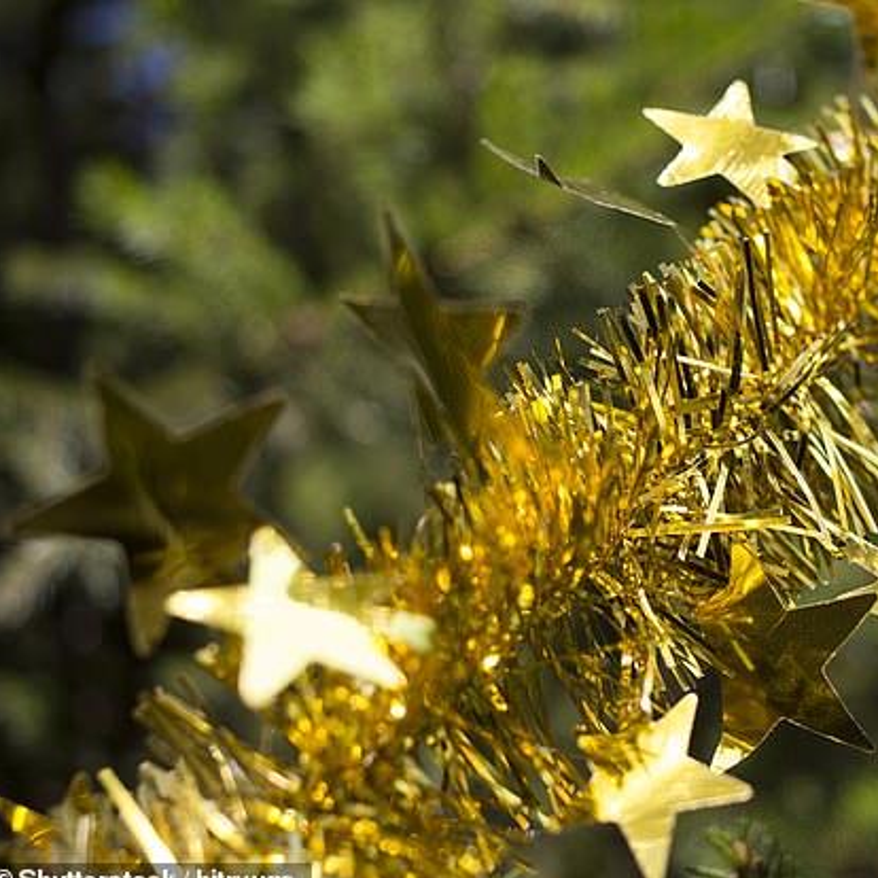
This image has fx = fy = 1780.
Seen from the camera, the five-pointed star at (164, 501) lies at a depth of 25.4 centimetres.
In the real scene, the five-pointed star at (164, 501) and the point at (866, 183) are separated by 11.8 centimetres, point to point.
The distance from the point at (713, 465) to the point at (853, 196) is 5.2 centimetres.
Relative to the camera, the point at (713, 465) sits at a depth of 25.7 centimetres.
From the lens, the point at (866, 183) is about 28.0 centimetres away.
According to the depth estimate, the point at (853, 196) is 27.7 centimetres from the camera.
